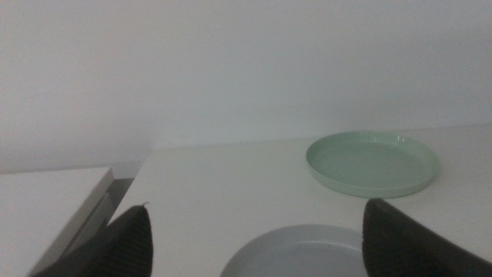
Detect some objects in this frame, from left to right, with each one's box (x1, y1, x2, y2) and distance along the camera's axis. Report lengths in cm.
- gray plate: [221, 225, 367, 277]; 36.5 cm
- green plate: [307, 132, 439, 198]; 53.9 cm

